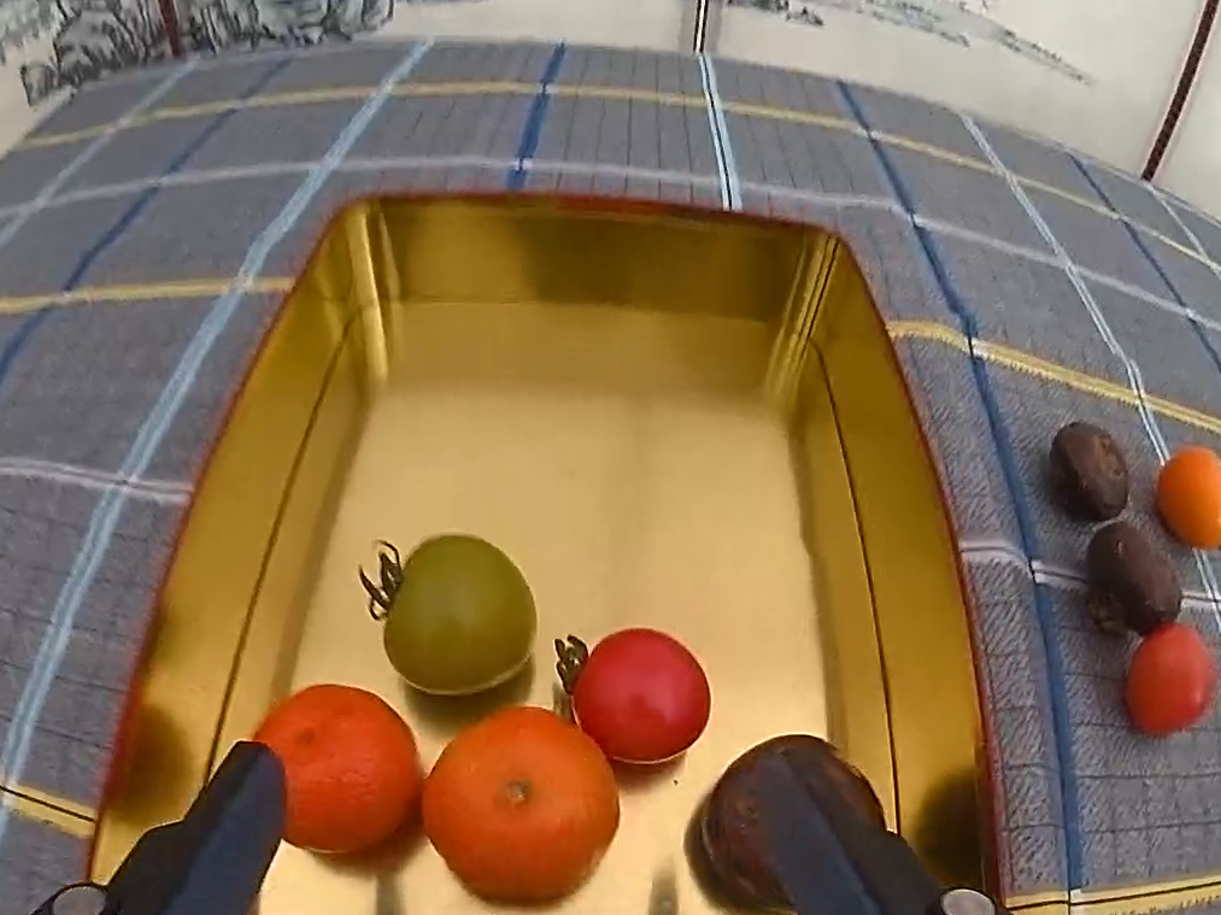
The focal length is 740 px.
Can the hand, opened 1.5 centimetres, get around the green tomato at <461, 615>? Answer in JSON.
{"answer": false}

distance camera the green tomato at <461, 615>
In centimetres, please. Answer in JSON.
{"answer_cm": 16.5}

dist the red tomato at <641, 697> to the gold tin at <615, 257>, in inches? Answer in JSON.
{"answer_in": 6.4}

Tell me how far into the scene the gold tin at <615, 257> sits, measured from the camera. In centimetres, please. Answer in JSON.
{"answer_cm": 24.5}

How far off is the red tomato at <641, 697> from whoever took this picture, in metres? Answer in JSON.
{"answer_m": 0.158}

